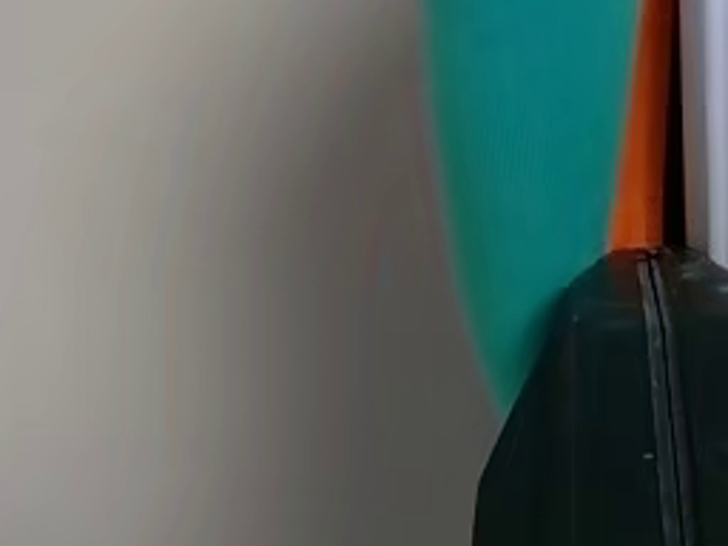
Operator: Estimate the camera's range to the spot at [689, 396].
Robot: 87 mm from the camera.
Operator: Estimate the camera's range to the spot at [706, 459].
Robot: 81 mm from the camera.
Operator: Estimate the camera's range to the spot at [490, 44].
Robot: 104 mm from the camera.
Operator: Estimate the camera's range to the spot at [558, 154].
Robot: 103 mm from the camera.
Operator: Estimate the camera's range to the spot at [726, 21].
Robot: 105 mm from the camera.
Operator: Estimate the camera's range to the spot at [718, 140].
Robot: 110 mm from the camera.
